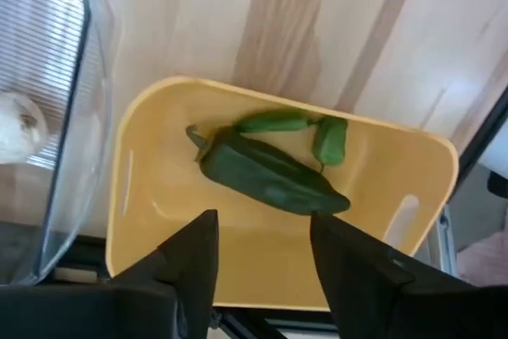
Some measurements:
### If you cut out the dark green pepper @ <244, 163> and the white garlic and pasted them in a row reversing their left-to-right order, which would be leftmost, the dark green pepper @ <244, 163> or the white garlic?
The dark green pepper

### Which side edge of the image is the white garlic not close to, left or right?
Right

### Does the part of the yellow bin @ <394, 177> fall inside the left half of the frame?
No

